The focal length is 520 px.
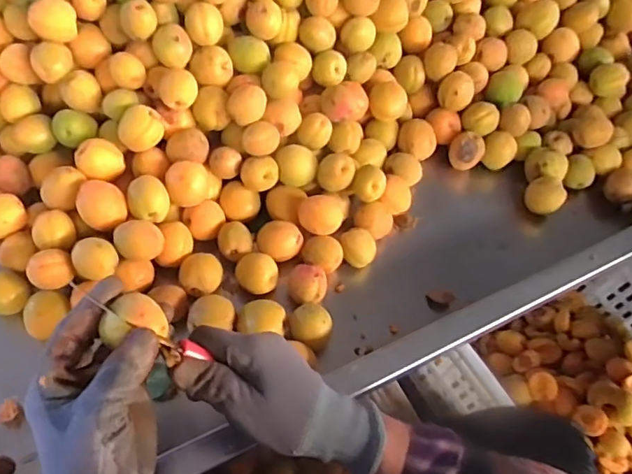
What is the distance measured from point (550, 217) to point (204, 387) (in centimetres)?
49.2

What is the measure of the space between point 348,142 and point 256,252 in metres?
0.16

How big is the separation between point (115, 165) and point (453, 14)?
456 millimetres

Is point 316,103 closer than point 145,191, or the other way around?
point 145,191

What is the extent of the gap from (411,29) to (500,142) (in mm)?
174

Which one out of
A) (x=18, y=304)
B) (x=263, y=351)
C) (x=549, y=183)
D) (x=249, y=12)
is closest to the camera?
(x=263, y=351)

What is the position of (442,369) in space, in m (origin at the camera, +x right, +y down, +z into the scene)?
(0.180, 0.190, 0.761)

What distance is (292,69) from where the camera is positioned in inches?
21.80

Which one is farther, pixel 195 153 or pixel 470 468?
pixel 195 153

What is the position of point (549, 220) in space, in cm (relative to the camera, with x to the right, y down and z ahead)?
(28.1, -2.0, 65.1)

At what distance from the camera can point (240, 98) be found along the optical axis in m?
0.52

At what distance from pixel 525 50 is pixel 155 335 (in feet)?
1.89

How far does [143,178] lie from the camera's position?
50.1 centimetres

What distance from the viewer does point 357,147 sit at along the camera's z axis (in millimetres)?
588

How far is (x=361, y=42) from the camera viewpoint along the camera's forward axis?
600mm

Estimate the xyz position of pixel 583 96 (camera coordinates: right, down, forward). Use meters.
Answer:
(0.344, -0.181, 0.698)

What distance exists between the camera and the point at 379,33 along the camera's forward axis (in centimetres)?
62.4

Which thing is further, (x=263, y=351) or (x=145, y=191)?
(x=145, y=191)

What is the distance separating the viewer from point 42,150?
0.54 meters

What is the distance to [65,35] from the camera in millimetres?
523

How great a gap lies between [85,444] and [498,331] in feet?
2.39

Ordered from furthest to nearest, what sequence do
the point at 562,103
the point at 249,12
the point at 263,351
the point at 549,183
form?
the point at 562,103 → the point at 549,183 → the point at 249,12 → the point at 263,351

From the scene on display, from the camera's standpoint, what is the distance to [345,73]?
599mm
